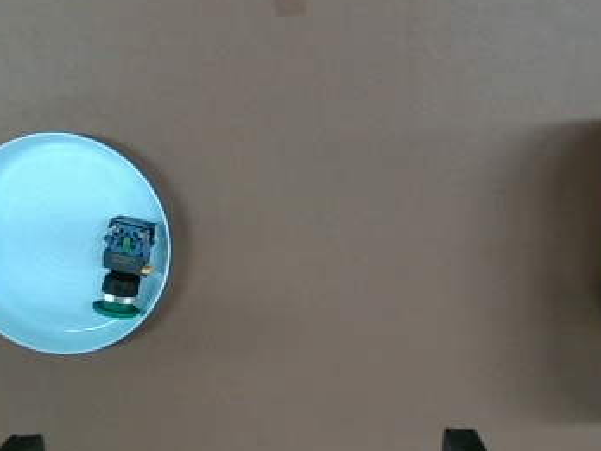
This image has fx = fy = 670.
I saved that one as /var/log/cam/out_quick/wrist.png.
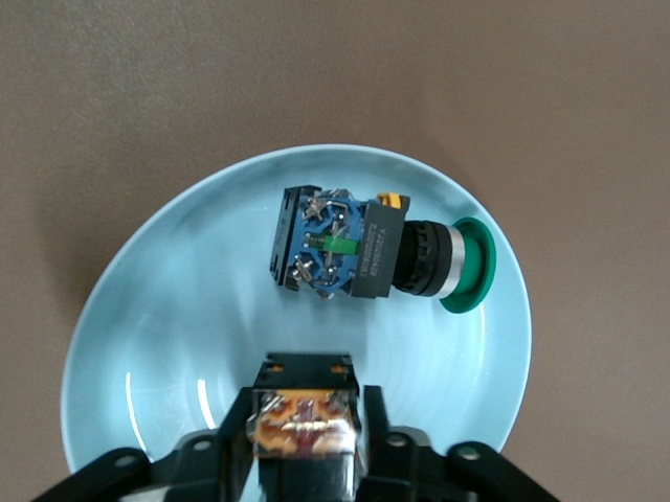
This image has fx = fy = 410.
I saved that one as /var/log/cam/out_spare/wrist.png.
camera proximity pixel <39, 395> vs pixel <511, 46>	pixel <39, 395>
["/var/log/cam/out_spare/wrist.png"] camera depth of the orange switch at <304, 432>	13 cm
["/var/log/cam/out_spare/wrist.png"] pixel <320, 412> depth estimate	13 cm
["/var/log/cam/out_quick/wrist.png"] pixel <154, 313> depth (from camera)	57 cm
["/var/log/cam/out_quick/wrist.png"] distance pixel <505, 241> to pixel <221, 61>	27 cm
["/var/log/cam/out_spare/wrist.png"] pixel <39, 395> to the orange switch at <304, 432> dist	10 cm
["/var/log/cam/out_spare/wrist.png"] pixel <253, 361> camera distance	16 cm
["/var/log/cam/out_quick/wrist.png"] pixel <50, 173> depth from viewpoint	55 cm
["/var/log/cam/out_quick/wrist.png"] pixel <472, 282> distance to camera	56 cm
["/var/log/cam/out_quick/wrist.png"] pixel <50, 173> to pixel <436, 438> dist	40 cm
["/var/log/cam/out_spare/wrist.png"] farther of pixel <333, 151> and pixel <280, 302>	pixel <280, 302>
